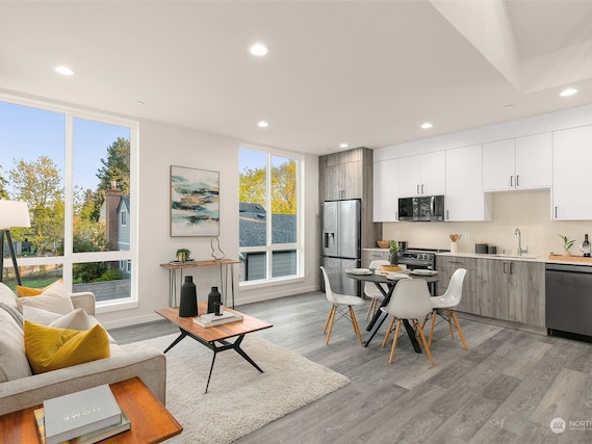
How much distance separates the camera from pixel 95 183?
426 centimetres

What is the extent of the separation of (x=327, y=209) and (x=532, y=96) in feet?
11.8

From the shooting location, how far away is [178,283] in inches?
190

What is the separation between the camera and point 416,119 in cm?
445

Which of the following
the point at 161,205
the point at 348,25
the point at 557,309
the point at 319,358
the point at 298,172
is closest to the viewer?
the point at 348,25

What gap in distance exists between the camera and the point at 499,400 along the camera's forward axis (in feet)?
8.24

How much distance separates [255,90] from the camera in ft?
11.6

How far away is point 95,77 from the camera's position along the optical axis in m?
3.22

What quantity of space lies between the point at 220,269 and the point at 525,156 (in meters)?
4.56

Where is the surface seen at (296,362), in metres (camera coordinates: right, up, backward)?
(0.00, -1.31, -3.14)

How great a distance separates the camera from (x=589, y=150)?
3919 millimetres

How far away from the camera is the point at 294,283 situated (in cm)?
633

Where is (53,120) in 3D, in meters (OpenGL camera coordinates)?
(-2.88, 1.21, -3.99)

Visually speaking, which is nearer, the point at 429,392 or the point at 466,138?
the point at 429,392

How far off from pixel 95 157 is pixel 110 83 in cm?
129

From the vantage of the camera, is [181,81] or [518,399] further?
[181,81]

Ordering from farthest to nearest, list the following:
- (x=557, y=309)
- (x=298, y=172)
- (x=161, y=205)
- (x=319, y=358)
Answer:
(x=298, y=172) > (x=161, y=205) > (x=557, y=309) > (x=319, y=358)

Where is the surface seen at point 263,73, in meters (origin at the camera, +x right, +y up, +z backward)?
(-0.30, 1.38, -3.11)

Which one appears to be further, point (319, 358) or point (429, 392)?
point (319, 358)

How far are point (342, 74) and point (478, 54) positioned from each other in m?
1.12

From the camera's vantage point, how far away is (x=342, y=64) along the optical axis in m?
2.95

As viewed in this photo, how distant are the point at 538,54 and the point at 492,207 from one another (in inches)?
84.8

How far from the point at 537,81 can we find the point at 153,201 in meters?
4.75
